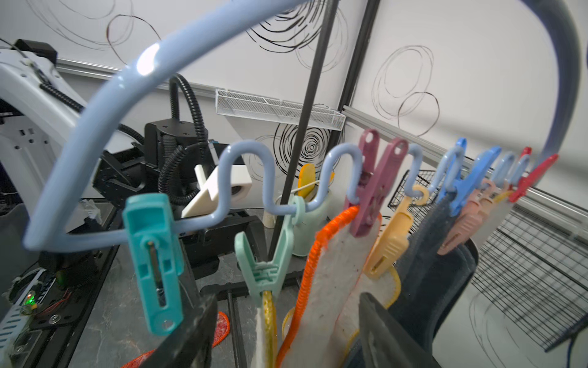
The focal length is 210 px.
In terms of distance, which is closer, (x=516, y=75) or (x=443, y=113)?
(x=516, y=75)

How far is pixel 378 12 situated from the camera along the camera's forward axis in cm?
68.3

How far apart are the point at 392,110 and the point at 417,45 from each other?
0.539ft

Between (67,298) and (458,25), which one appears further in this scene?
(458,25)

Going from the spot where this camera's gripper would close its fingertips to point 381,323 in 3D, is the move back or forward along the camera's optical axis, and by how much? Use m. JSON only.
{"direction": "back", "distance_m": 0.021}

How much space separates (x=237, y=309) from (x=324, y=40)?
533 millimetres

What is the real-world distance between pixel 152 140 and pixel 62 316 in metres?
0.418

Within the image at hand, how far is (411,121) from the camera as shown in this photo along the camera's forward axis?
585 mm

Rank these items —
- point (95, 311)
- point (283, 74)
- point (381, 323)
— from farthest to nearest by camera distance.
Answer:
point (283, 74) > point (95, 311) > point (381, 323)

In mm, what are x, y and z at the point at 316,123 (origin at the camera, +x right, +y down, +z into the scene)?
(101, -200, 738)

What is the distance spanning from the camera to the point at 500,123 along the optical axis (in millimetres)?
409

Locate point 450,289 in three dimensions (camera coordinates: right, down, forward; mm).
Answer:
(140, 85, 177)

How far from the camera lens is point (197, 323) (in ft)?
0.242

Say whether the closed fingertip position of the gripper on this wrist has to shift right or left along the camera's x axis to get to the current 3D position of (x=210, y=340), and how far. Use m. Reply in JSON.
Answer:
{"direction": "left", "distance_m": 0.034}

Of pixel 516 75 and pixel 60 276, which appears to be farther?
pixel 60 276

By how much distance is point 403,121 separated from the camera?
608mm

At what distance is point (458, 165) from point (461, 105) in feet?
1.521

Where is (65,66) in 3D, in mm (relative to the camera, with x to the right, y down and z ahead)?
(-555, -272, 510)

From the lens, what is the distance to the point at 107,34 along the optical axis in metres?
0.519

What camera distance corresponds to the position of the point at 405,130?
1.980ft

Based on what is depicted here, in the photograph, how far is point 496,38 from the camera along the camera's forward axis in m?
0.410

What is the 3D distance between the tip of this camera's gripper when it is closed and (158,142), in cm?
23.4

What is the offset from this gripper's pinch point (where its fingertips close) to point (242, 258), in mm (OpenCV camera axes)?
(-28, -8, 30)

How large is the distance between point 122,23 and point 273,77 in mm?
414

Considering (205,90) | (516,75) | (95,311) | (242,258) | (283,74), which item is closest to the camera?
(242,258)

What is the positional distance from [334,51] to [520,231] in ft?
2.232

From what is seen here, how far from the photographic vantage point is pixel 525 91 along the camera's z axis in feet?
1.231
